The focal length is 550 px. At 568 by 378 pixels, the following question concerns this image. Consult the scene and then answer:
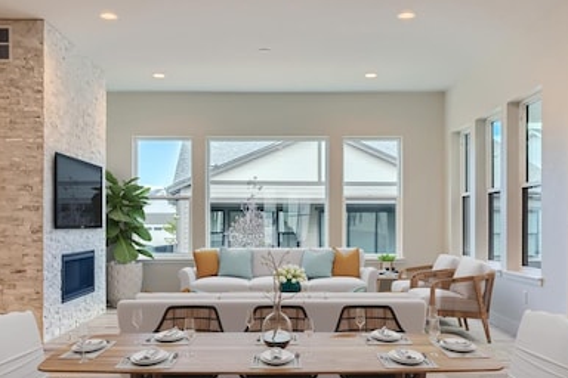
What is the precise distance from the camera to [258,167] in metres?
8.97

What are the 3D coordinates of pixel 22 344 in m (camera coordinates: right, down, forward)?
(-1.21, 0.73, 2.49)

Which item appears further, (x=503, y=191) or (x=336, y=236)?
(x=336, y=236)

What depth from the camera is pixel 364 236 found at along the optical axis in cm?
895

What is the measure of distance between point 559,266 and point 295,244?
4590mm

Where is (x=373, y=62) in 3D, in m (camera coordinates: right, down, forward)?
(1.16, -1.62, 7.19)

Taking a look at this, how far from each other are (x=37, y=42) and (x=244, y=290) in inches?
144

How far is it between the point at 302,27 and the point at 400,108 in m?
3.52

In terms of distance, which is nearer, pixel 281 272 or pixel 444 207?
pixel 281 272

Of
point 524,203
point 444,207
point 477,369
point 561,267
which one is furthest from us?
point 444,207

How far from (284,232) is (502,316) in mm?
3756

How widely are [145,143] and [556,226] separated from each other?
20.5 ft

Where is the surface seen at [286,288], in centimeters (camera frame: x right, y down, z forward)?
(2, 106, 573)

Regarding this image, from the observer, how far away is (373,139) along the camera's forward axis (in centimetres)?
899

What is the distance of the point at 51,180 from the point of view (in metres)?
5.85

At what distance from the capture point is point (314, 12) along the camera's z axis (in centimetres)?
544

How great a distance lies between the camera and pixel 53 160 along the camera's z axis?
5.93 metres

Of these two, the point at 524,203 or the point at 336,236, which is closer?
the point at 524,203

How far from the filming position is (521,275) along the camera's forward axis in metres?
5.80

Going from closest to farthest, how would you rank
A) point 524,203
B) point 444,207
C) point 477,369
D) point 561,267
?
point 477,369
point 561,267
point 524,203
point 444,207

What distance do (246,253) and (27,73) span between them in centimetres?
355

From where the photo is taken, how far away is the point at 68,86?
6364mm

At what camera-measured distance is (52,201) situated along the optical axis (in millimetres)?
5874
